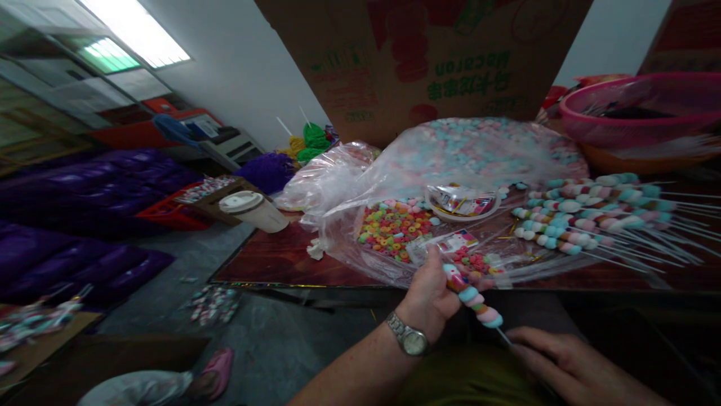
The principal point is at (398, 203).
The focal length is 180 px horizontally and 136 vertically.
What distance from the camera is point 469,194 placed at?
1.414ft

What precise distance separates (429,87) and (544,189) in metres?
0.50

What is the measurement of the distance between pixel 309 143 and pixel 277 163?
0.45 metres

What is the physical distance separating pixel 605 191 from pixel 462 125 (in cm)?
40.5

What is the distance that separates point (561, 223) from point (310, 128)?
213.1 centimetres

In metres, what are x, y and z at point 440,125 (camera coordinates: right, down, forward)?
(0.128, -0.319, 0.557)

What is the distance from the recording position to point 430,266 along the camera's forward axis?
0.829 feet

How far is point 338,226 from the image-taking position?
0.41 m

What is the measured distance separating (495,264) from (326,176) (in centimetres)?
45.0

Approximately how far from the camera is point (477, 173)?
534 mm

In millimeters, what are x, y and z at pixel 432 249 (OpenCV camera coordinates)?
(53, 97, 283)

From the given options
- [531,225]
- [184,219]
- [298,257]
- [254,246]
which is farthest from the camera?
[184,219]

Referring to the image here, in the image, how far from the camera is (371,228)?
0.44m

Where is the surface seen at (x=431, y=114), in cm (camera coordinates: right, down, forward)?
(11.2, -40.0, 61.7)

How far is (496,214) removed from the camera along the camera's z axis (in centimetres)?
43.9

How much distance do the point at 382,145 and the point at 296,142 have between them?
5.264ft

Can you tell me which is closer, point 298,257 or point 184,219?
point 298,257

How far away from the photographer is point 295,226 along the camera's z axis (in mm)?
523

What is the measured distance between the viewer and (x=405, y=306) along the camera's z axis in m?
0.22

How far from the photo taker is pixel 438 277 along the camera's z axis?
0.24 metres

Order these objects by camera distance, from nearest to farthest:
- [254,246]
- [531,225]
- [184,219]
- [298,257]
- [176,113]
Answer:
[531,225] → [298,257] → [254,246] → [184,219] → [176,113]

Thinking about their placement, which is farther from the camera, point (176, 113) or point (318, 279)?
point (176, 113)

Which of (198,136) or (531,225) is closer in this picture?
(531,225)
